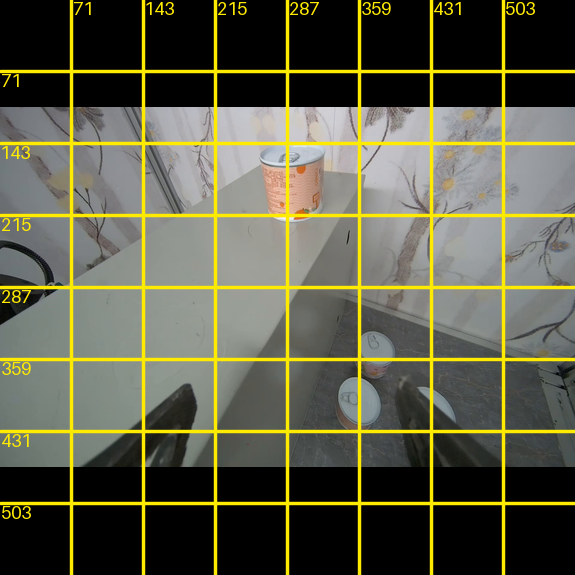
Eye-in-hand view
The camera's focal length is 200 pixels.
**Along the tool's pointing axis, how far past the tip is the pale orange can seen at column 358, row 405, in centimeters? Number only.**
17.1

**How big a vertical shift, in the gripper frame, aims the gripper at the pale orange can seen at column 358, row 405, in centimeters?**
26.8 down

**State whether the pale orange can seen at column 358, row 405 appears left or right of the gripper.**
right

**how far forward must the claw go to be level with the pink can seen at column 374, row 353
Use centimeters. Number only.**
25.8

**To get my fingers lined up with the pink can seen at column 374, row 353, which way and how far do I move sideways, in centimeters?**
17.3 to the right

